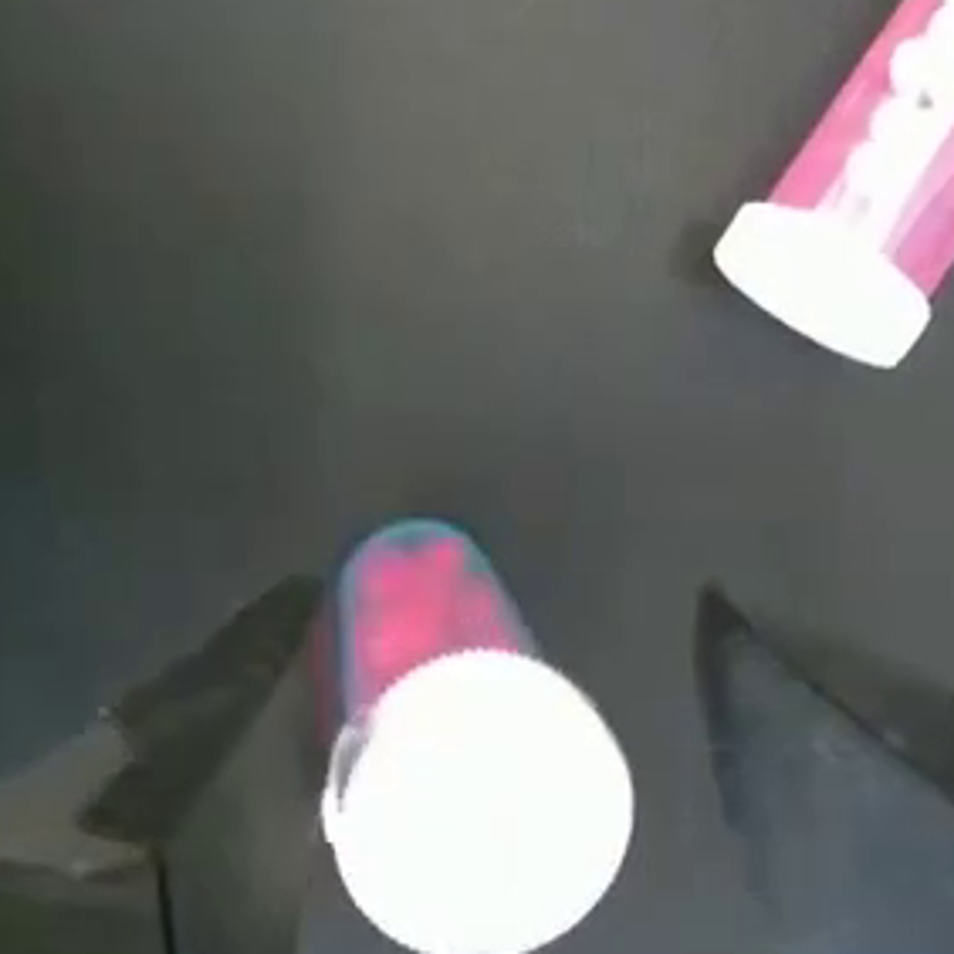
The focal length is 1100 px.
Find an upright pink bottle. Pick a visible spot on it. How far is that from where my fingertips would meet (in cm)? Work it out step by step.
Where the fingertips would meet: at (520, 625), depth ≈ 11.0 cm
Upright pink bottle: at (461, 762), depth ≈ 9.2 cm
Ahead = object depth - fingertip depth = 9.2 - 11.0 = -1.8 cm
Right of the fingertips ≈ -0.7 cm
Down from the fingertips ≈ 0.9 cm
Straight-line distance = √(ahead² + right² + down²) = √((-1.8)² + (-0.7)² + 0.9²) = 2.1 cm
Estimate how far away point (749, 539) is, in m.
0.160
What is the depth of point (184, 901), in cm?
6.1
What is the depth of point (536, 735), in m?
0.092
